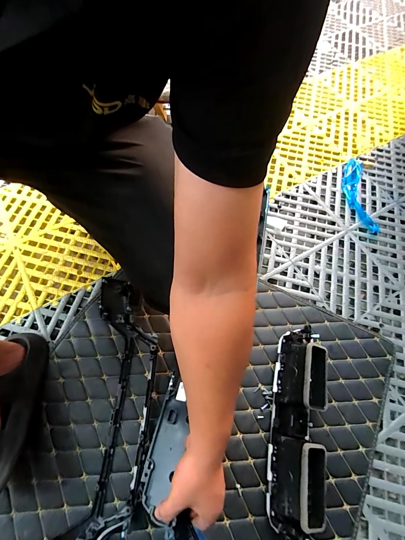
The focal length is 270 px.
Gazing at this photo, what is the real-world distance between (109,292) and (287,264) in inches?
17.49

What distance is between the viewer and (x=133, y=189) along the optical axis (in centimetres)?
38.3

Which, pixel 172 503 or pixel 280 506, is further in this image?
pixel 280 506

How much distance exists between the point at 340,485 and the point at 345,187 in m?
0.754

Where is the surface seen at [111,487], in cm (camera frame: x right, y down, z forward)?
(-16.3, 39.0, 48.3)

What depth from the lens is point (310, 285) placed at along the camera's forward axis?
2.248 ft

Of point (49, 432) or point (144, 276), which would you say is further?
point (49, 432)

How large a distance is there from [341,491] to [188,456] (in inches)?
13.76

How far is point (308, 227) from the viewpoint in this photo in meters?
0.769

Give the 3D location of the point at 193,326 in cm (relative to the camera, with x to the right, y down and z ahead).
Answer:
(-1.0, 6.2, 29.7)

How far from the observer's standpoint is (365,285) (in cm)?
70.0

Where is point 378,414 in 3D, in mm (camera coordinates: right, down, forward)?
(362, 298, 556)

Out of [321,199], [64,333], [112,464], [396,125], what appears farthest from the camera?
[396,125]

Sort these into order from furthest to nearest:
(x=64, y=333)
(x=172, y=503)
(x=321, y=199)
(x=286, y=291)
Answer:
(x=321, y=199), (x=286, y=291), (x=64, y=333), (x=172, y=503)

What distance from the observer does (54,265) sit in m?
0.675

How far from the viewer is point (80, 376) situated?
560mm

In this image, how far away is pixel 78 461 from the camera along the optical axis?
1.639 ft

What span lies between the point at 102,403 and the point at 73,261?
1.136 feet

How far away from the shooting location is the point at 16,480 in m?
0.484

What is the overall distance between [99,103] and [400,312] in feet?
2.517

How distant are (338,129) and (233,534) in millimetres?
1165

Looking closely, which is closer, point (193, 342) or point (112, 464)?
point (193, 342)

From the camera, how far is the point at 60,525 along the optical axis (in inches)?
18.07
